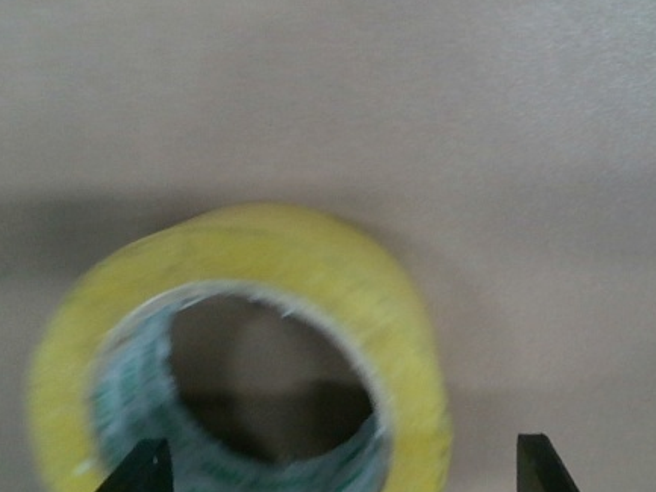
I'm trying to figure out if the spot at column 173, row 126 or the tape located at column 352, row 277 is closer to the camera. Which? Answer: That would be the tape located at column 352, row 277.
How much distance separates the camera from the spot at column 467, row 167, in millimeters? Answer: Its depth is about 168 millimeters.
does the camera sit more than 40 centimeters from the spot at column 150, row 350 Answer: No.
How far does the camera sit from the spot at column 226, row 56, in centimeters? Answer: Estimated at 16.9 centimeters.
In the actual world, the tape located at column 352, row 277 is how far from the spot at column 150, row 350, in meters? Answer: About 0.077 meters.
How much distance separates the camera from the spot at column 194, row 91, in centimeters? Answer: I'd say 17.3 centimeters.
